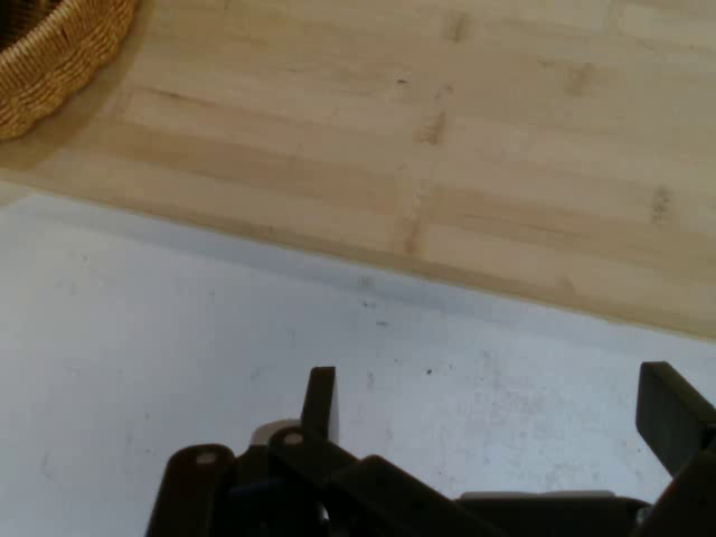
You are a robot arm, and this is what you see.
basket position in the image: (55, 55)
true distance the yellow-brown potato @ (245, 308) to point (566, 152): Yellow-brown potato not visible.
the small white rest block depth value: No small white rest block visible.
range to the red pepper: Not in view.
